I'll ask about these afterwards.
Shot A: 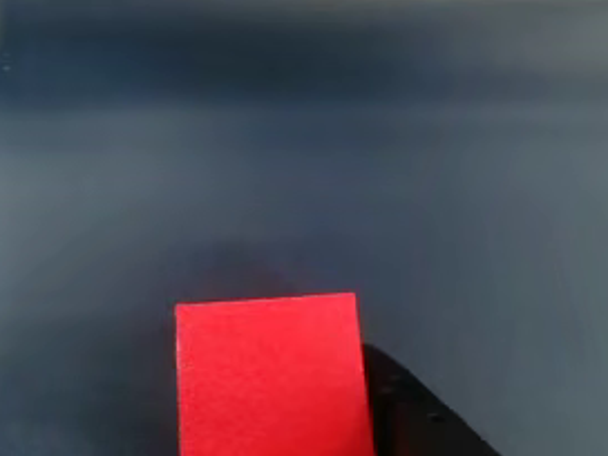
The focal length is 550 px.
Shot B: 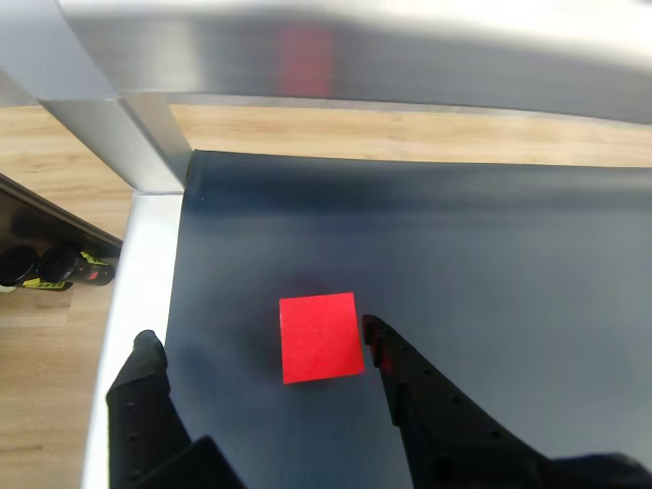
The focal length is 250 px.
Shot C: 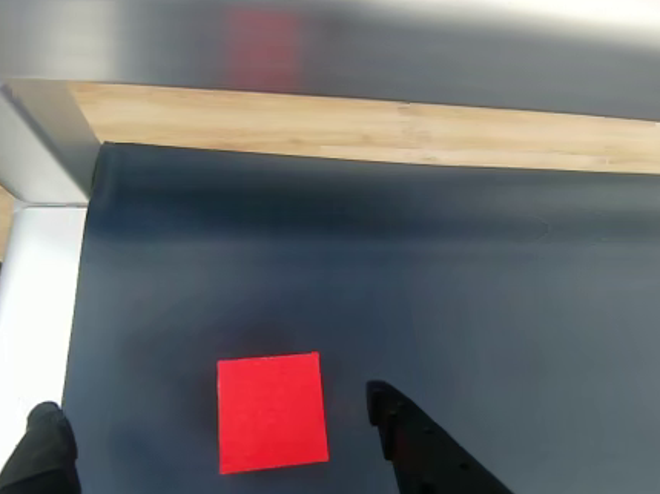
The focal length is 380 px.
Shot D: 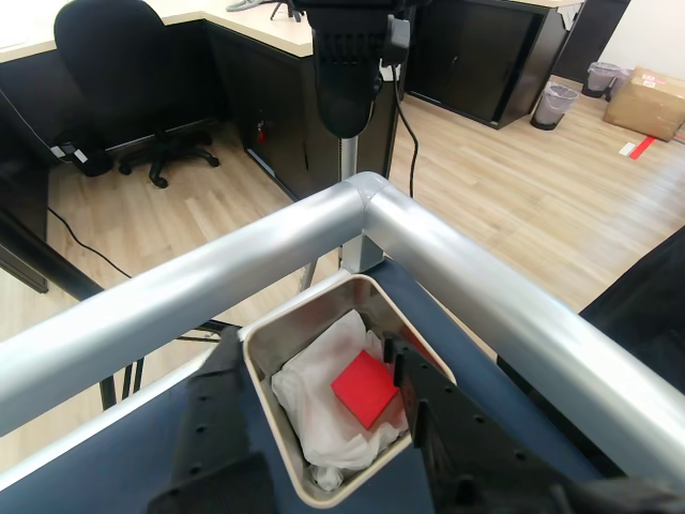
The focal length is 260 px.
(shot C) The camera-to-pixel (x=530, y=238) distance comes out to 20.7 cm.
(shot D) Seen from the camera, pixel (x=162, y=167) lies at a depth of 136.9 cm.
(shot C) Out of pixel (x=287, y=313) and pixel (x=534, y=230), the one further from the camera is pixel (x=534, y=230).
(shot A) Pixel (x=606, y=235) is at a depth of 19.2 cm.
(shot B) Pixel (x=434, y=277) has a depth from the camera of 18.0 cm.
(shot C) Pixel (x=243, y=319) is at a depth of 17.0 cm.
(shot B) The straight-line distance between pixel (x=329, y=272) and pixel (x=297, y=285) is 2.4 cm.
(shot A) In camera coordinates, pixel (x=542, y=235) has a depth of 18.9 cm.
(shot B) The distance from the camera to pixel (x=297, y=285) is 17.0 cm.
